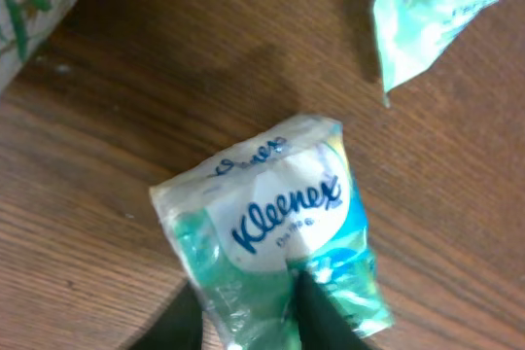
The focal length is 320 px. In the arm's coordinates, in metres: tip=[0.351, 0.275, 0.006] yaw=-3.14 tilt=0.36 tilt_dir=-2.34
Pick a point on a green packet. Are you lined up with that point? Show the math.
Green packet: at (419, 24)
Spot straight below the gripper: (246, 290)
Error right in the picture ≈ 0.044 m
Error up in the picture ≈ 0.076 m
Picture right, in the arm's axes = (cos(yaw), sin(yaw)) = (cos(-3.14), sin(-3.14)) = (-1.000, -0.002)
Picture up, in the arm's axes = (-sin(yaw), cos(yaw)) = (0.002, -1.000)
Move = error right × picture right + error up × picture up = 0.044 × (-1.000, -0.002) + 0.076 × (0.002, -1.000) = (-0.044, -0.076) m
New position = tip + move = (0.351, 0.275) + (-0.044, -0.076) = (0.307, 0.199) m
Distance to move = √((-0.044)² + (-0.076)²) = 0.088 m
Lined up (within 0.02 m)? 0.088 ≥ 0.02, so no
